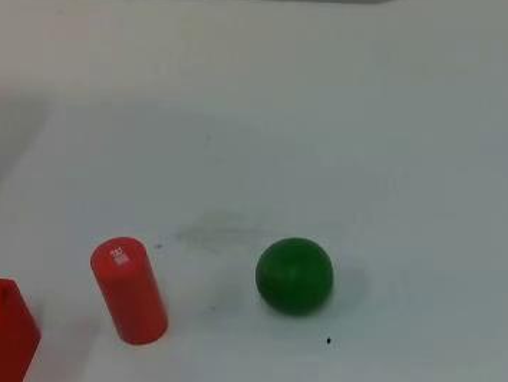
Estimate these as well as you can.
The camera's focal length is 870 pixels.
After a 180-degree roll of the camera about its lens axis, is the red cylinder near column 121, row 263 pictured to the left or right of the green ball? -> Right.
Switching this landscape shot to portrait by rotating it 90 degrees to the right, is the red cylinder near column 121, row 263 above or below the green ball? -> Above.
